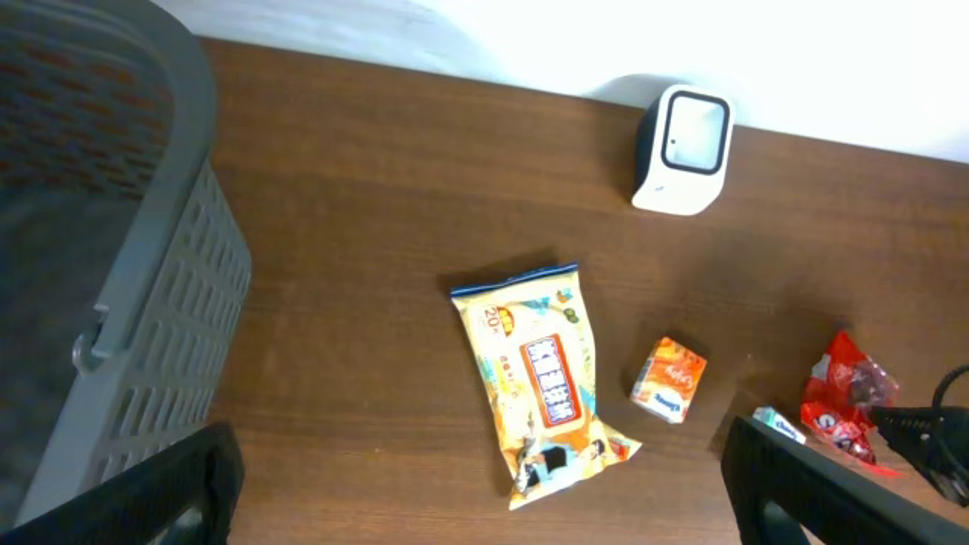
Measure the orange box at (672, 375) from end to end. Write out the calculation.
True size ~ 7.8 cm
Edges: (653, 412), (686, 349)
Size in pixels = sqrt((686 - 653)**2 + (412 - 349)**2) = 71 px
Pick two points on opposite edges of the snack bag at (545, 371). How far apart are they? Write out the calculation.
True size ~ 20.5 cm
Edges: (519, 277), (576, 481)
Size in pixels = sqrt((576 - 519)**2 + (481 - 277)**2) = 212 px
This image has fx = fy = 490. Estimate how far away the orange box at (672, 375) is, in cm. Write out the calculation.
Distance from the camera = focal length * true size / size in pixels = 490 * 7.8 / 71 = 53.8 cm
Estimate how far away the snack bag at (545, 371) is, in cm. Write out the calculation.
Distance from the camera = focal length * true size / size in pixels = 490 * 20.5 / 212 = 47.4 cm
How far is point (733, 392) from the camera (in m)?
0.552
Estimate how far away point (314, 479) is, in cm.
45.7
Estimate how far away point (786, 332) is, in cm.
58.5
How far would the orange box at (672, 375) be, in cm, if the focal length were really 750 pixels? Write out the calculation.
Distance from the camera = focal length * true size / size in pixels = 750 * 7.8 / 71 = 82.4 cm
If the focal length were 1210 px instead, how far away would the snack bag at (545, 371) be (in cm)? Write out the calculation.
Distance from the camera = focal length * true size / size in pixels = 1210 * 20.5 / 212 = 117.0 cm
